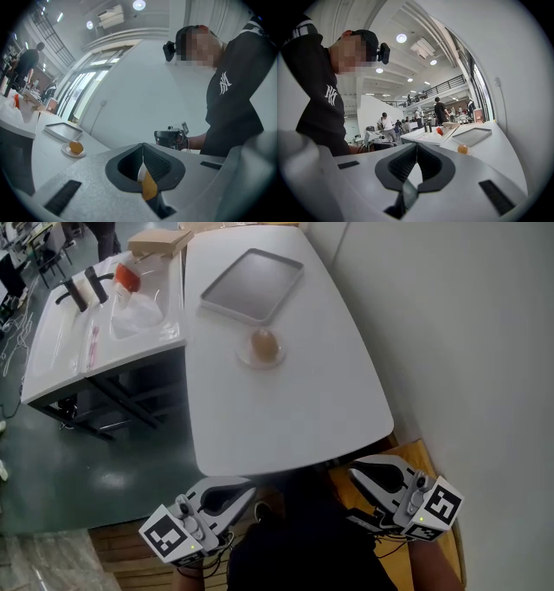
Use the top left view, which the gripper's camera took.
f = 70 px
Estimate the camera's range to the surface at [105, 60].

~225.9 cm

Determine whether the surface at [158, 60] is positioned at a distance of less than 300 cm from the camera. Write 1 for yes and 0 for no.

1

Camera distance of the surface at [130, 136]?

~76.0 cm

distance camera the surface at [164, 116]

~79.8 cm

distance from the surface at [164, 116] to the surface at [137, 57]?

~154.8 cm

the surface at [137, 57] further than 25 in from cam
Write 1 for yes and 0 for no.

1

